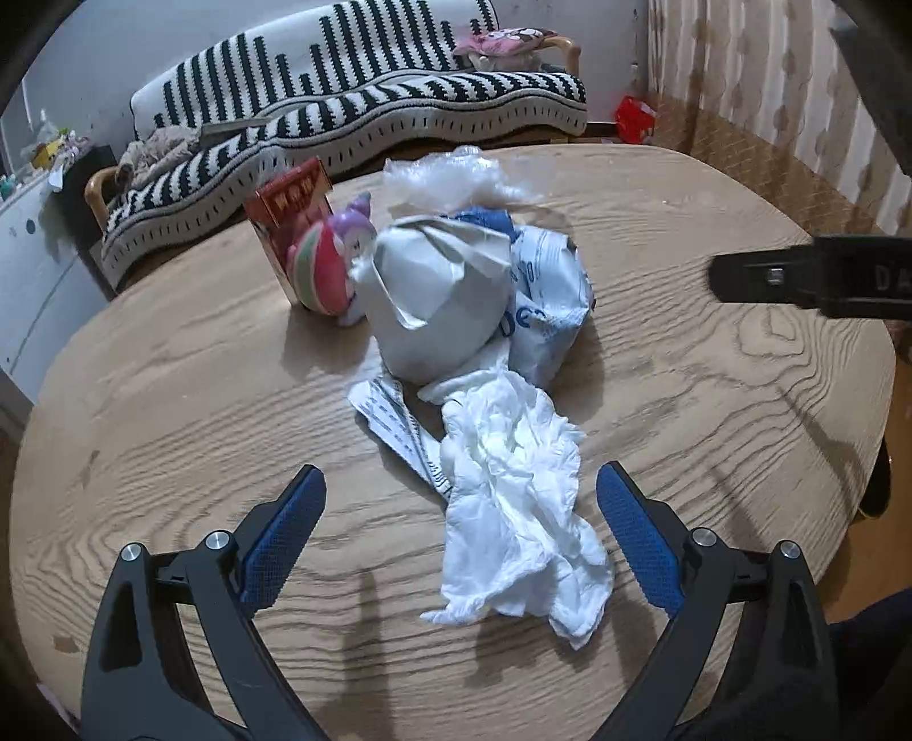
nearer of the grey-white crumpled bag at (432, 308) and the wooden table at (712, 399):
the grey-white crumpled bag
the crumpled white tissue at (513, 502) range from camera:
10.4 cm
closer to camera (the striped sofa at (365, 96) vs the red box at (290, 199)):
the red box
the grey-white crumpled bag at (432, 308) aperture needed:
7.3 cm
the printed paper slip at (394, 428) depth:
15.2 cm
